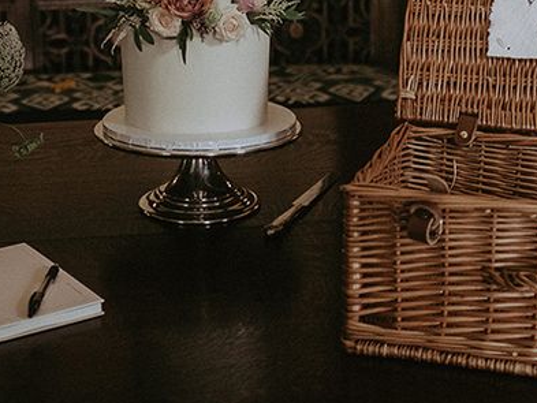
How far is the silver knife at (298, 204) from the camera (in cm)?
182.7
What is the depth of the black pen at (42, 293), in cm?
141.3
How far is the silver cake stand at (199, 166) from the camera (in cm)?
177.9
